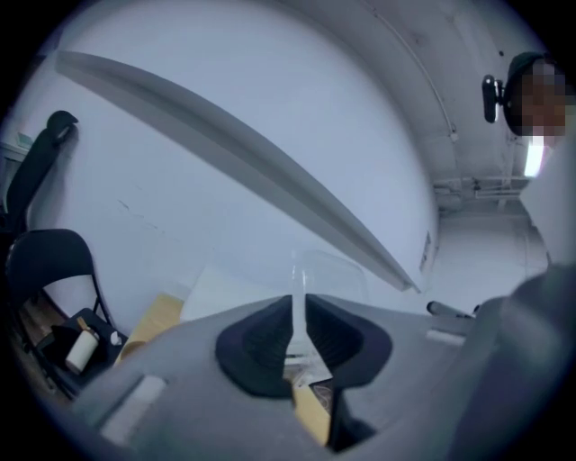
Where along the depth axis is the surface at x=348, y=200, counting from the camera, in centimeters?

63.3

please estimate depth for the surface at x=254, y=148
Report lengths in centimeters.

51.9

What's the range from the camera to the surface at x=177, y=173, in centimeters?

44.1

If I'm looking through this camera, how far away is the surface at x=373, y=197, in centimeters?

71.1

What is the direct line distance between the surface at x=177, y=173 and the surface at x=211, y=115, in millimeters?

273

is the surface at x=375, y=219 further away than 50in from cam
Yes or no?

No.

